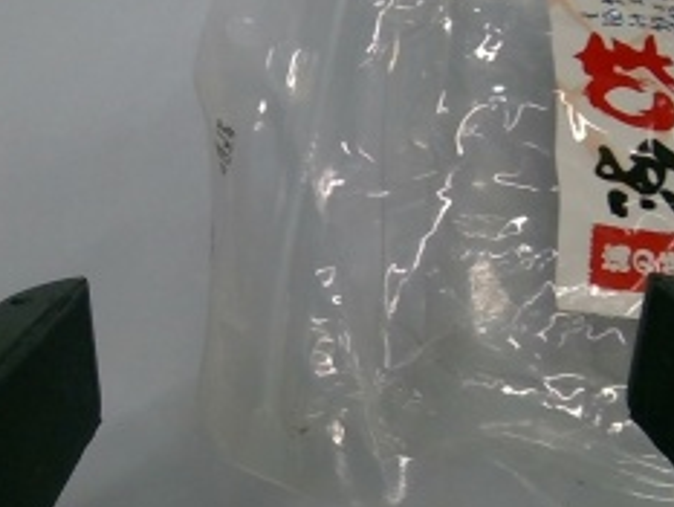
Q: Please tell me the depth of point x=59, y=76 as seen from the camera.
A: 16.5 cm
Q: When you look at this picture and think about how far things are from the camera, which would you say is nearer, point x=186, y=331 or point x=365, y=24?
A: Point x=186, y=331
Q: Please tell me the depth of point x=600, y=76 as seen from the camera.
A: 16.0 cm
